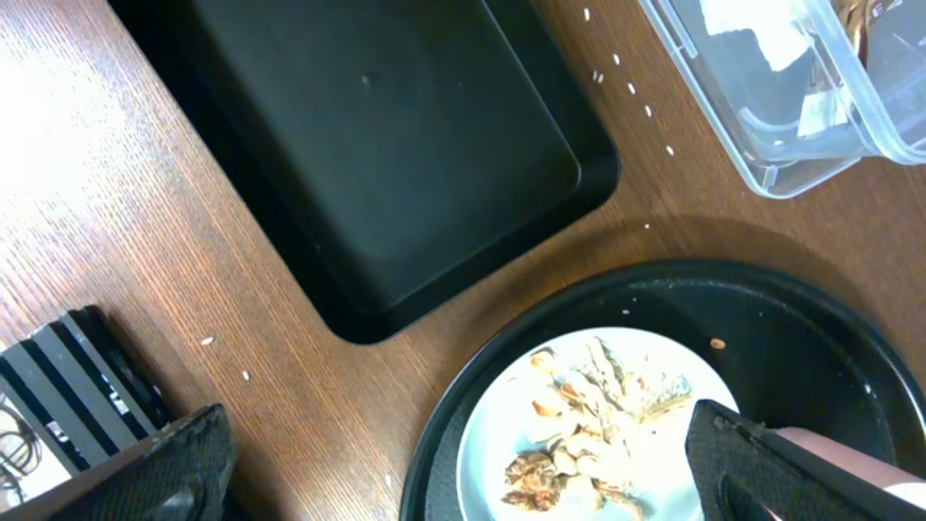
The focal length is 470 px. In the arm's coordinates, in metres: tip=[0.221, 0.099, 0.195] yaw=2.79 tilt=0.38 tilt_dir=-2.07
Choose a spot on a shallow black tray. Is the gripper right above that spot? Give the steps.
Shallow black tray: at (812, 369)
Going straight down, the gripper lands at: (444, 293)
Error right in the picture ≈ 0.251 m
Error up in the picture ≈ -0.056 m
Picture right, in the arm's axes = (cos(yaw), sin(yaw)) = (cos(2.79), sin(2.79)) = (-0.939, 0.344)
Picture up, in the arm's axes = (-sin(yaw), cos(yaw)) = (-0.344, -0.939)
Move = error right × picture right + error up × picture up = 0.251 × (-0.939, 0.344) + (-0.056) × (-0.344, -0.939) = (-0.216, 0.139) m
Goal = tip + move = (0.221, 0.099) + (-0.216, 0.139) = (0.005, 0.238) m
Length of the move = √((-0.216)² + 0.139²) = 0.257 m
Lined up (within 0.02 m)? 0.257 ≥ 0.02, so no
